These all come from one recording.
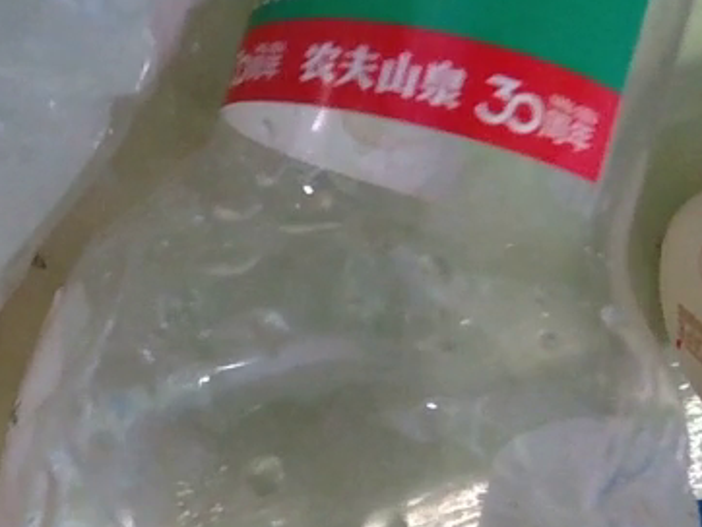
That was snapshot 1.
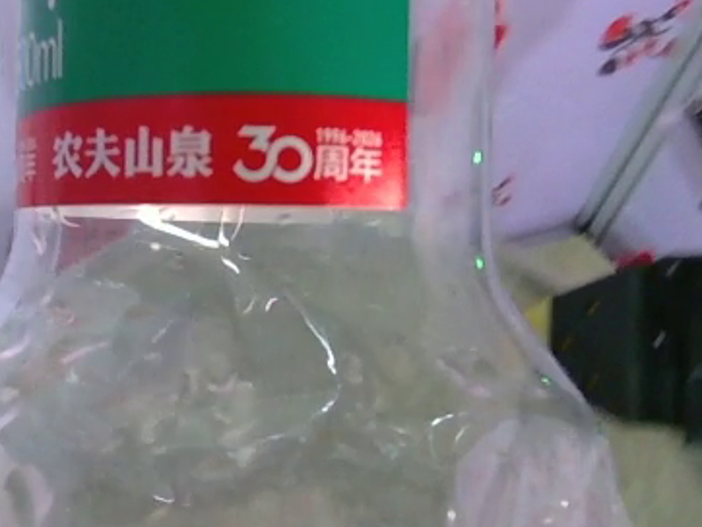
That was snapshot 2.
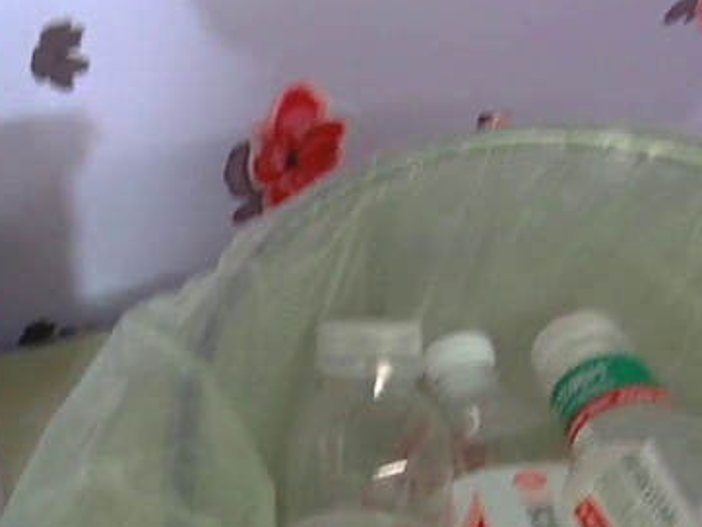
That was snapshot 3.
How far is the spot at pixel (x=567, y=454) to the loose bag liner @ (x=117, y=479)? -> roughly 0.207 m
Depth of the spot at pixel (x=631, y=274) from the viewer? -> roughly 0.333 m
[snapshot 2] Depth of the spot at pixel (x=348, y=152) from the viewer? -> roughly 0.086 m
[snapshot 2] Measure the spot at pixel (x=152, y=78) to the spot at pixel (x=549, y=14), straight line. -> roughly 0.630 m
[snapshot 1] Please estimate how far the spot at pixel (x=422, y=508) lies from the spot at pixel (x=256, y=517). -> roughly 0.013 m
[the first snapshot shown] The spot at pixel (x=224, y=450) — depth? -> roughly 0.063 m
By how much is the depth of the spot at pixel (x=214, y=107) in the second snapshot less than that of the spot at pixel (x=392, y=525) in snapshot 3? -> 0.197 m
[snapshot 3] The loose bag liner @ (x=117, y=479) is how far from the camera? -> roughly 0.181 m
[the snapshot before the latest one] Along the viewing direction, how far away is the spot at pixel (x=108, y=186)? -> roughly 0.084 m
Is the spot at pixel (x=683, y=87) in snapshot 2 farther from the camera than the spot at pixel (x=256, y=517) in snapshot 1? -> yes
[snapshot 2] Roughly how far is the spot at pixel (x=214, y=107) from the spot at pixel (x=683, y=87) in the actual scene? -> roughly 0.806 m
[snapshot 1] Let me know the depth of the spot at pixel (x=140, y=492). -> roughly 0.062 m
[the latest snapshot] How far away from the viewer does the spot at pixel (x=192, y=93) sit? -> roughly 0.467 m
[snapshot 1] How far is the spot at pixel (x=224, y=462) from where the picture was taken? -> roughly 0.063 m
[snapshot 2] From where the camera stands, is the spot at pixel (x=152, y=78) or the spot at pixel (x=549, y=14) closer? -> the spot at pixel (x=152, y=78)
